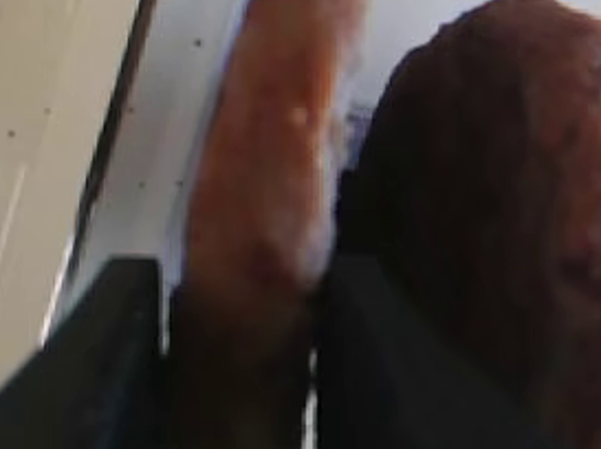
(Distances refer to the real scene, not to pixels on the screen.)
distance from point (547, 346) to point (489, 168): 1.1 in
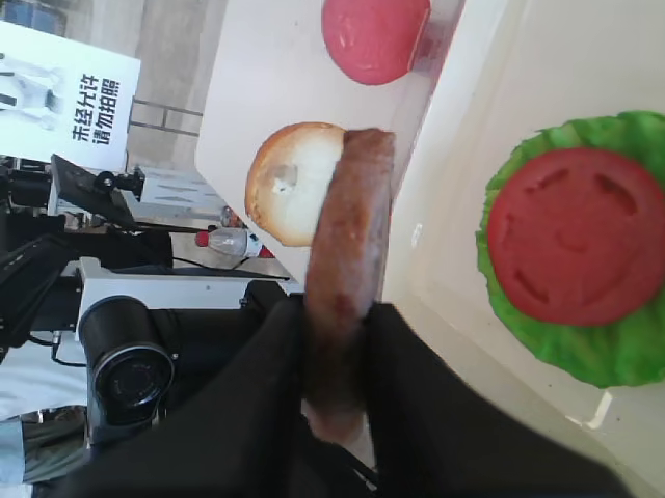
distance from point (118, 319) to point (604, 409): 15.0 in
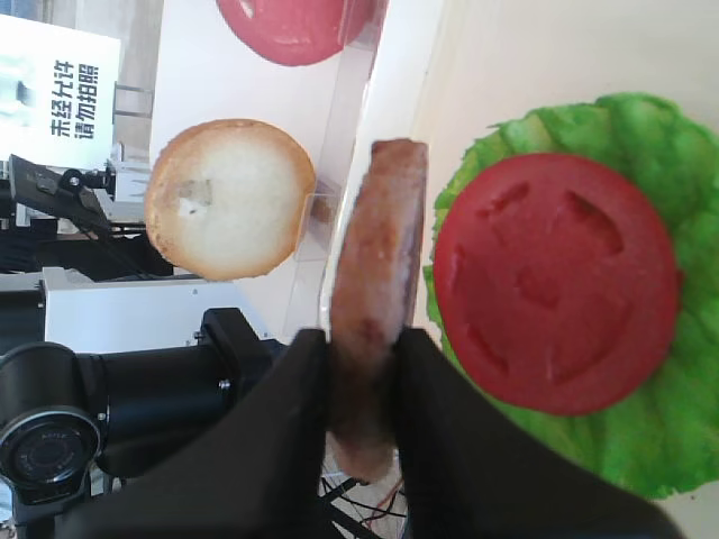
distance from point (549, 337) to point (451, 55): 5.3 in
